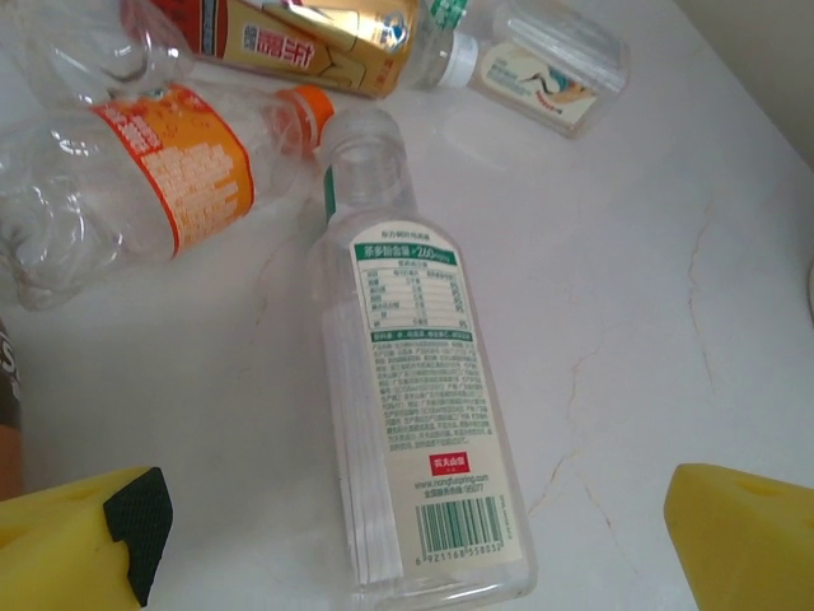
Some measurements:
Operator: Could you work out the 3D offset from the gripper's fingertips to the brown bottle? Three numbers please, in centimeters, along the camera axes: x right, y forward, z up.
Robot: [-12.2, 5.6, 1.2]
